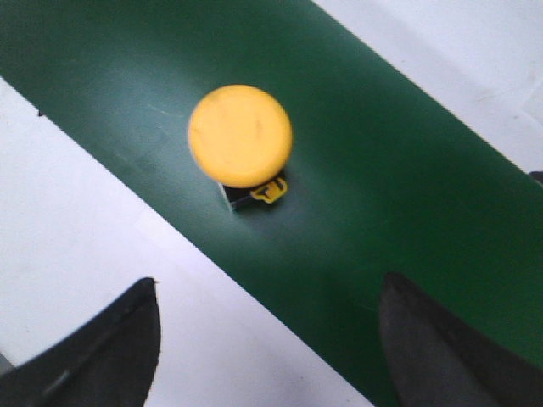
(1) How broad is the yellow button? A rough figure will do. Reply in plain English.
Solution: Side to side, the width of the yellow button is about 3 cm.
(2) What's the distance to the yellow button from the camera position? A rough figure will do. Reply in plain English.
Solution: The distance between the lens and the yellow button is 12 cm.
